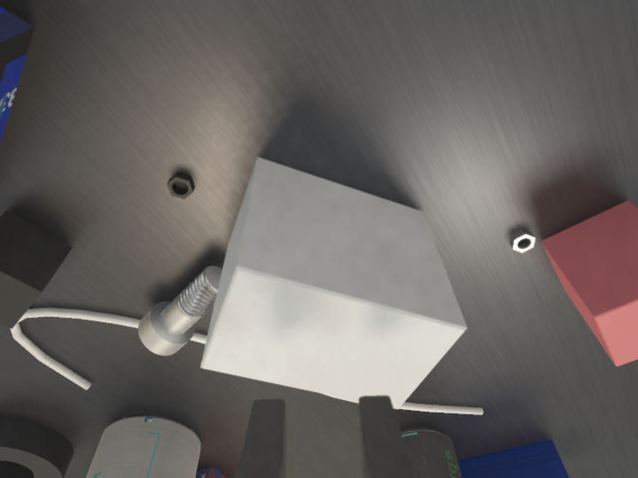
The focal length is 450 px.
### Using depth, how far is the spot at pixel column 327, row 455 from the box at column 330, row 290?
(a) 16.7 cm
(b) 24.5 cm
(b)

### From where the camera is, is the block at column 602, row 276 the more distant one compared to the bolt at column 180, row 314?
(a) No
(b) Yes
(a)

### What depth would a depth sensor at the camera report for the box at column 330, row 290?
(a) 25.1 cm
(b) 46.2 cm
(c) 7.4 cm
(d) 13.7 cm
(d)

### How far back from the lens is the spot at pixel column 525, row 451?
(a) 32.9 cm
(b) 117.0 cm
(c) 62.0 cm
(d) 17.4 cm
(a)

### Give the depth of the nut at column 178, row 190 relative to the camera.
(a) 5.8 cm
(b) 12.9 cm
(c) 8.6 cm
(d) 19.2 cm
(d)

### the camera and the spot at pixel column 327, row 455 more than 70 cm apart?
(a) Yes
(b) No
(b)

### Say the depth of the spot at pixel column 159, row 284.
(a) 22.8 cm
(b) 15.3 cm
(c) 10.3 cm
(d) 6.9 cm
(a)

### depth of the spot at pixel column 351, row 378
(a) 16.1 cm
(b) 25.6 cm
(a)

